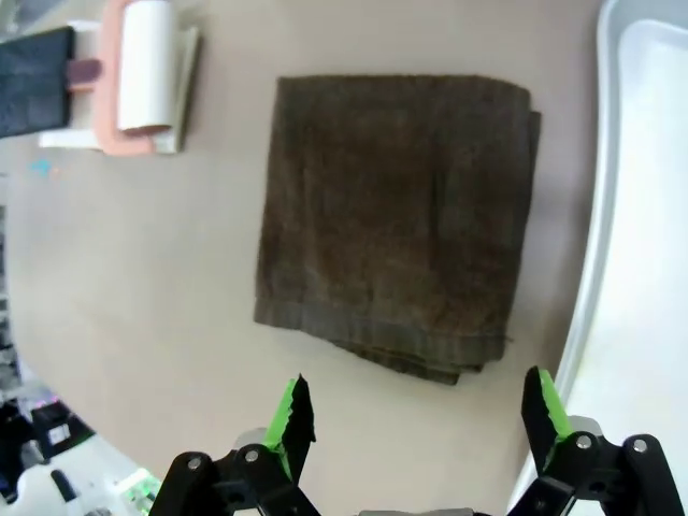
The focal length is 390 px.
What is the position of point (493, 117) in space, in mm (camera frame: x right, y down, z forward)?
(81, -79, 183)

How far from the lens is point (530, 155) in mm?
183

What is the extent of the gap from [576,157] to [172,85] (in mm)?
266

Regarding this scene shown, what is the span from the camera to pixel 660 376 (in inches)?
6.36

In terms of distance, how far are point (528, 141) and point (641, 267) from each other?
0.091 m

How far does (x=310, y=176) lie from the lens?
229 millimetres

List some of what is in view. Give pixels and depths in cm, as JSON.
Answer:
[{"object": "cloth", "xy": [399, 216], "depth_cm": 20.9}]

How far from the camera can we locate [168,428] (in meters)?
0.331

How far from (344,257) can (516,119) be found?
121 millimetres

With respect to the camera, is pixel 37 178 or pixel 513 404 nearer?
pixel 513 404

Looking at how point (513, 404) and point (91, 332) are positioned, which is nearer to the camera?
point (513, 404)

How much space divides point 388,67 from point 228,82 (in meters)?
0.123

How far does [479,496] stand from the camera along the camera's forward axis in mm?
214

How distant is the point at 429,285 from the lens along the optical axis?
20.5 cm

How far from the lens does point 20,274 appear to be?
1.511ft

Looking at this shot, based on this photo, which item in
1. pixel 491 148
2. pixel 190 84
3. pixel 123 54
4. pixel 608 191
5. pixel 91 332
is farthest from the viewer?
pixel 91 332

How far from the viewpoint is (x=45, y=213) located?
401 mm

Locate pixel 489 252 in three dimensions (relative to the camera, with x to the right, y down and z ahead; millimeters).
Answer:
(78, -9, 193)
